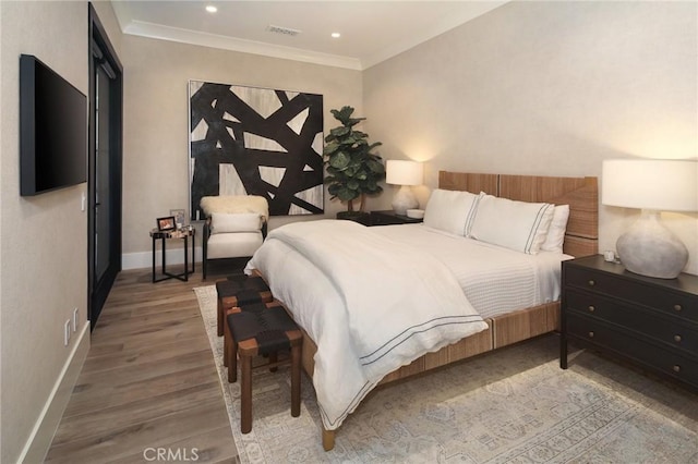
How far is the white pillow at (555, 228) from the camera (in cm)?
293.9
